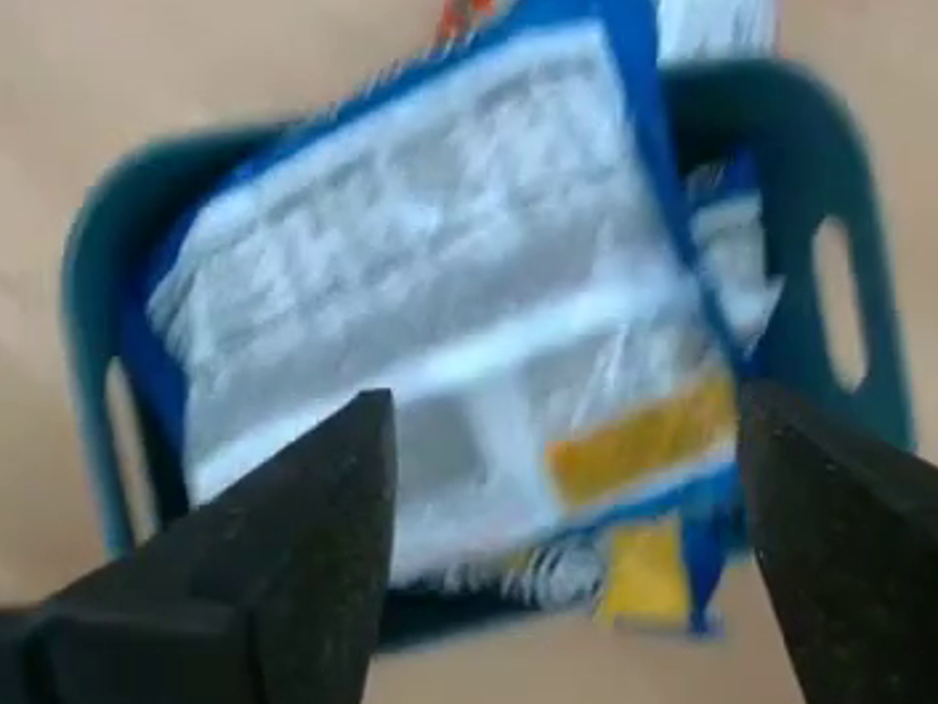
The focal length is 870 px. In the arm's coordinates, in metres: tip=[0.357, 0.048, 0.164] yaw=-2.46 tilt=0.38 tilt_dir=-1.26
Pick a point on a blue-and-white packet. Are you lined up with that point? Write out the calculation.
Blue-and-white packet: pixel (431, 282)
Spot straight below the gripper: (498, 378)
Error right in the image ≈ -0.013 m
Error up in the image ≈ 0.018 m
Image right, in the arm's axes = (cos(yaw), sin(yaw)) = (cos(-2.46), sin(-2.46)) = (-0.777, -0.630)
Image up, in the arm's axes = (-sin(yaw), cos(yaw)) = (0.630, -0.777)
Move = error right × image right + error up × image up = -0.013 × (-0.777, -0.630) + 0.018 × (0.630, -0.777) = (0.021, -0.006) m
New position = tip + move = (0.357, 0.048) + (0.021, -0.006) = (0.378, 0.042) m
Length of the move = √(0.021² + (-0.006)²) = 0.022 m
Lined up (within 0.02 m)? 0.022 ≥ 0.02, so no
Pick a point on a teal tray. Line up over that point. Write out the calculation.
Teal tray: pixel (94, 288)
Spot straight below the gripper: (498, 378)
Error right in the image ≈ -0.087 m
Error up in the image ≈ 0.017 m
Image right, in the arm's axes = (cos(yaw), sin(yaw)) = (cos(-2.46), sin(-2.46)) = (-0.777, -0.630)
Image up, in the arm's axes = (-sin(yaw), cos(yaw)) = (0.630, -0.777)
Move = error right × image right + error up × image up = -0.087 × (-0.777, -0.630) + 0.017 × (0.630, -0.777) = (0.078, 0.042) m
New position = tip + move = (0.357, 0.048) + (0.078, 0.042) = (0.435, 0.090) m
Length of the move = √(0.078² + 0.042²) = 0.089 m
Lined up before the move (within 0.02 m)? 0.089 ≥ 0.02, so no
